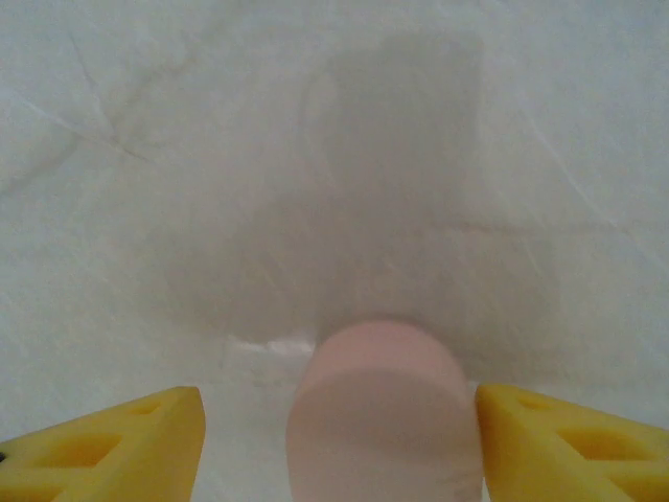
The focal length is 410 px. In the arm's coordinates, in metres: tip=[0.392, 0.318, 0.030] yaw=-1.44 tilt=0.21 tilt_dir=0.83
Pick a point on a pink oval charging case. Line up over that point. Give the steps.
Pink oval charging case: pixel (382, 418)
Going straight down, the gripper lands at: (336, 407)
Offset right in the picture ~ 0.011 m
Offset up in the picture ~ 0.004 m
Picture right, in the arm's axes = (cos(yaw), sin(yaw)) = (cos(-1.44), sin(-1.44)) = (0.130, -0.991)
Picture up, in the arm's axes = (-sin(yaw), cos(yaw)) = (0.991, 0.130)
Move = offset right * picture right + offset up * picture up = 0.011 * (0.130, -0.991) + 0.004 * (0.991, 0.130) = (0.005, -0.010) m
New position = tip + move = (0.392, 0.318) + (0.005, -0.010) = (0.397, 0.308) m
Distance to move = sqrt(0.005**2 + (-0.010)**2) = 0.011 m
Lined up before the move (within 0.02 m)? 0.011 < 0.02, so yes
